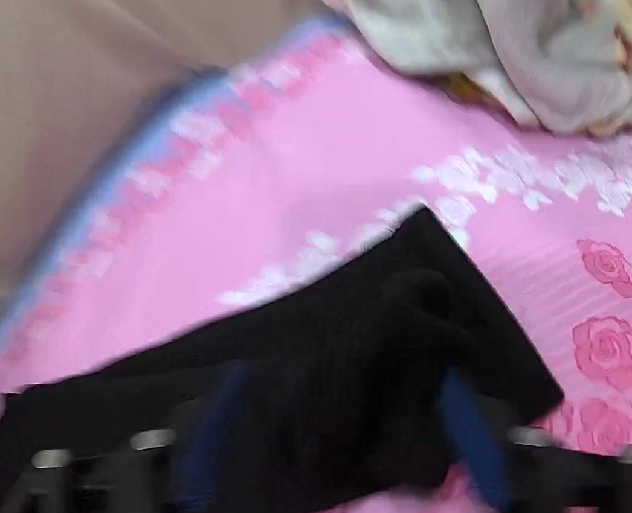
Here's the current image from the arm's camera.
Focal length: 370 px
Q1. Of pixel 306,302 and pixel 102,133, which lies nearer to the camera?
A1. pixel 306,302

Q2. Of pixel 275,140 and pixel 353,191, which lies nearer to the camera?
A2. pixel 353,191

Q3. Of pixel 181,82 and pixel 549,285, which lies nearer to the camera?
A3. pixel 549,285

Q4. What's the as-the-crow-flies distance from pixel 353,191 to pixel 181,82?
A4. 35.9 cm

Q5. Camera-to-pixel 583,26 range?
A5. 14.1 cm

